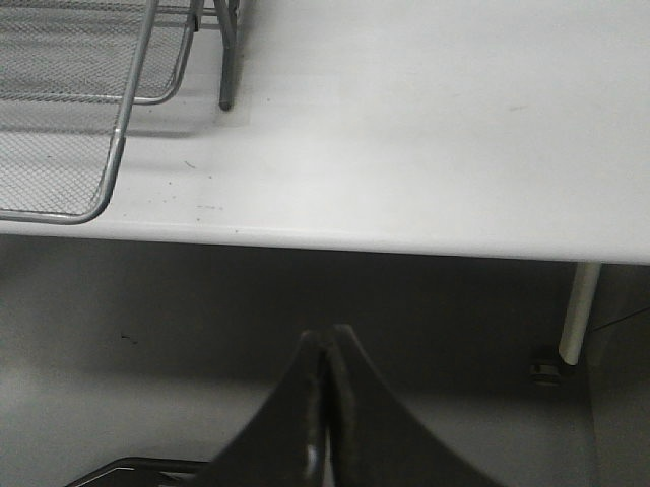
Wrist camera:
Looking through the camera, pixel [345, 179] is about 39.6 centimetres away.
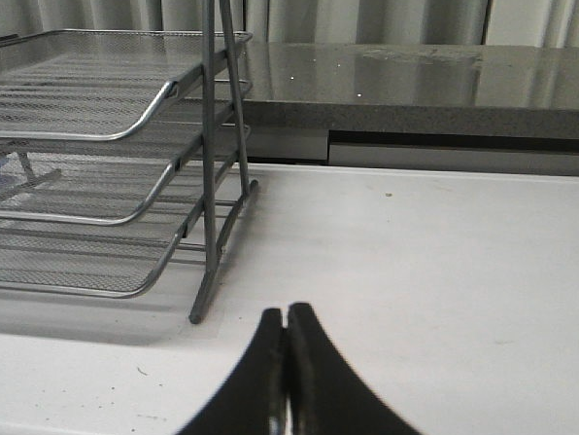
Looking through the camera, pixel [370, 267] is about 46.4 centimetres away.
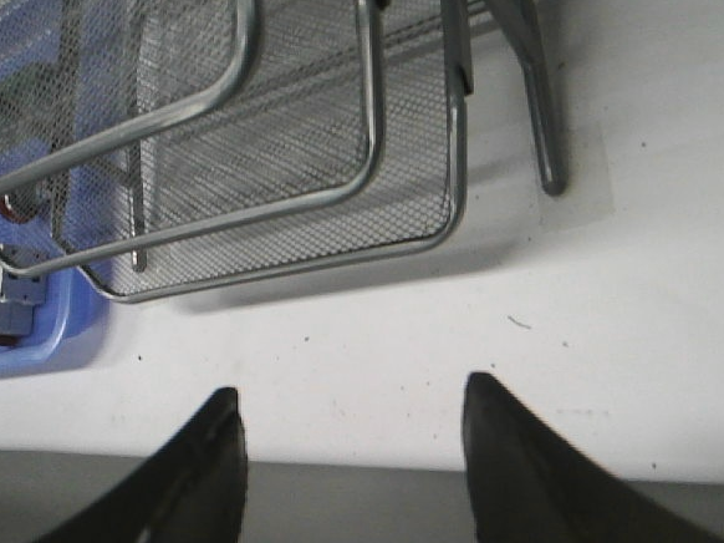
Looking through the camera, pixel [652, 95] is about 25.1 centimetres away.
